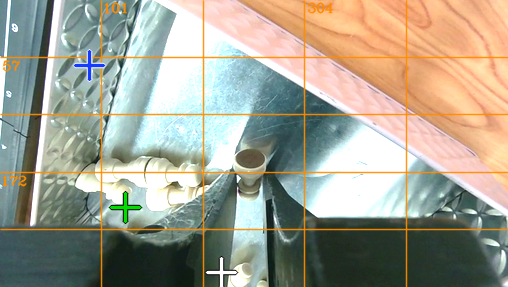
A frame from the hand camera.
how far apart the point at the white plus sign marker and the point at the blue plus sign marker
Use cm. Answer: Measured in 3D, the distance from the point at the white plus sign marker to the point at the blue plus sign marker is 9.4 cm.
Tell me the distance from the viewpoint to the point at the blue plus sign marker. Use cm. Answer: From the look of it, the point at the blue plus sign marker is 11.0 cm from the camera.
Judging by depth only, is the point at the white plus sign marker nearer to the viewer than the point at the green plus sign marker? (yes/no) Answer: Yes
